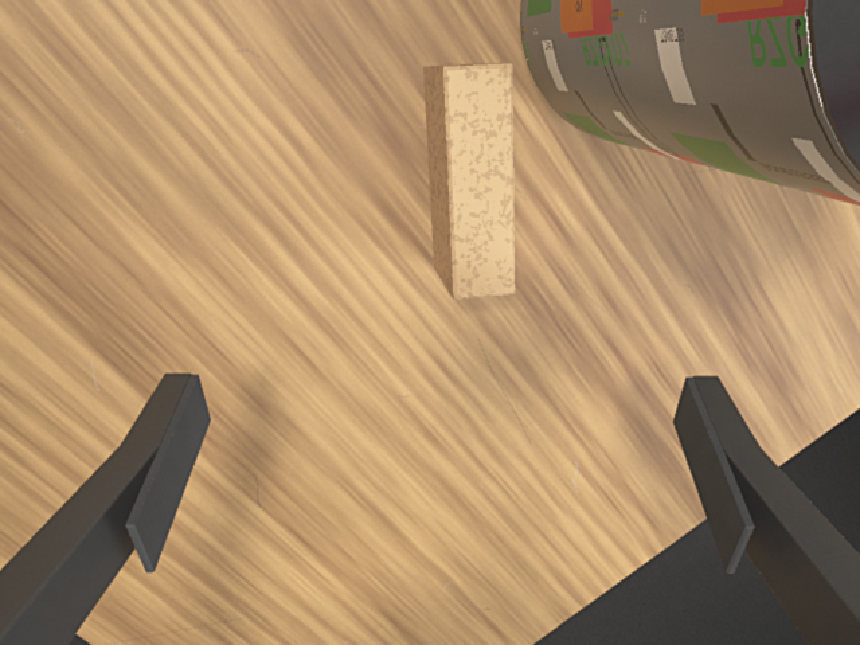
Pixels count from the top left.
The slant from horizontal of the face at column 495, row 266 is 0°.
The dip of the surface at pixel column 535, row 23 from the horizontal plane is 90°.
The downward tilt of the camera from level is 68°.
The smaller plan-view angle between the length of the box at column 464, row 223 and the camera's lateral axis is 87°.
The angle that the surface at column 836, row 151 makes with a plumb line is 1°.
